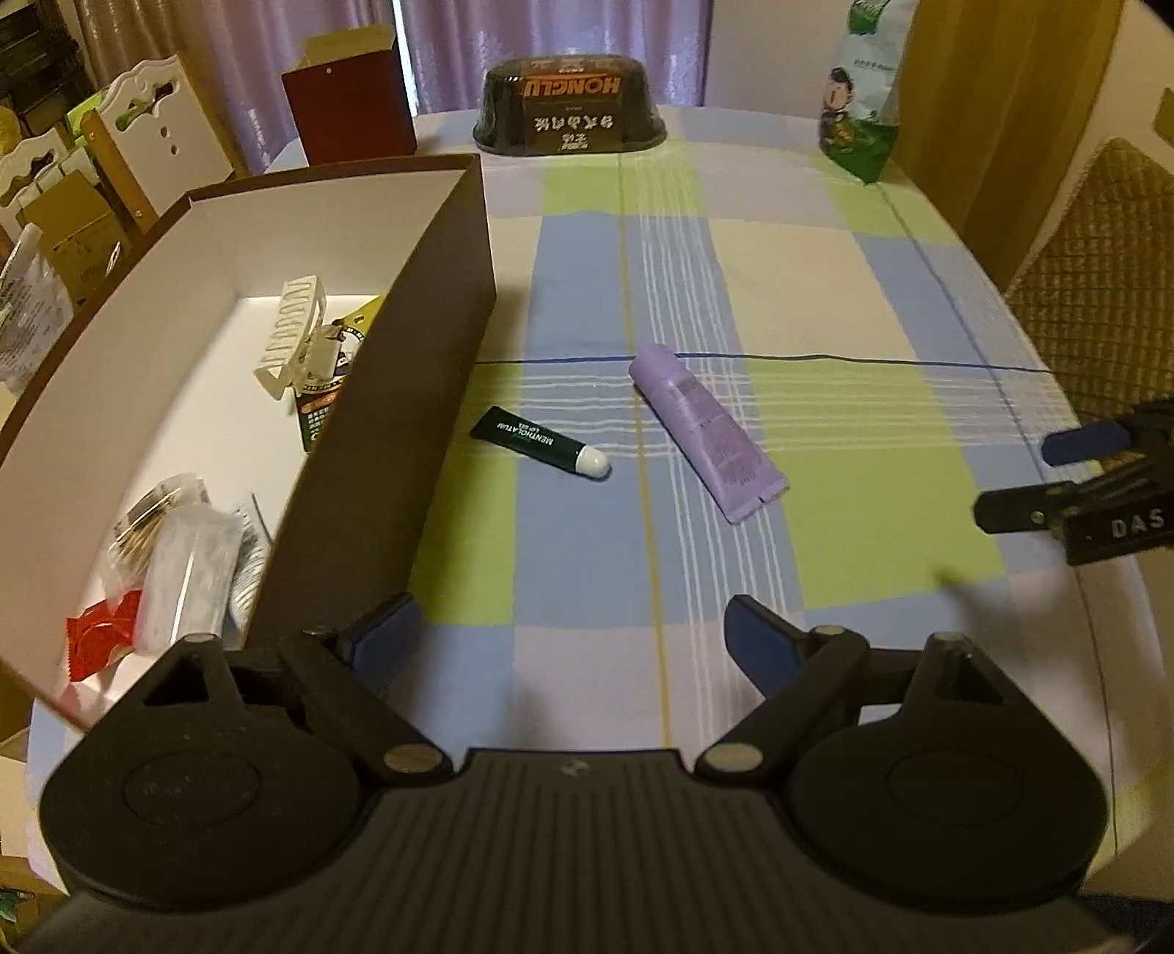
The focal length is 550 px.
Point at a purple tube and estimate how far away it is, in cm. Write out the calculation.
Pixel: (708, 434)
Edges: (649, 343), (762, 507)
Size in the image = √((762 - 649)² + (507 - 343)²) = 199 px
Physical size ≈ 11.5 cm
Distance = focal length × physical size / size in the image = 550 × 11.5 / 199 = 31.8 cm
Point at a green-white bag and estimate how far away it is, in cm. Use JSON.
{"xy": [865, 95], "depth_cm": 41.2}
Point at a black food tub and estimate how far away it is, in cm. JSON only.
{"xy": [569, 106], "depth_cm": 46.6}
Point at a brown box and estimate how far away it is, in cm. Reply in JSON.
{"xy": [411, 351], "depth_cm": 23.8}
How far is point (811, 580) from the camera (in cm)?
26.0
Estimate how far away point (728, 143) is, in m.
0.53
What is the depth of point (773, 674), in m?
0.11
